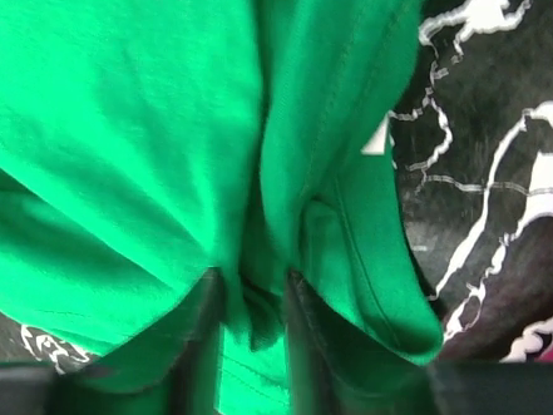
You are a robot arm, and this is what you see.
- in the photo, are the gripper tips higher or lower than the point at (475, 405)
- The gripper tips are higher in the photo.
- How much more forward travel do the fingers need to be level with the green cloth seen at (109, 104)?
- Around 3.6 cm forward.
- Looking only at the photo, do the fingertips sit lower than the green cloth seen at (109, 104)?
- Yes.
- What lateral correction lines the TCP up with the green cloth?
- Probably 4.2 cm left.
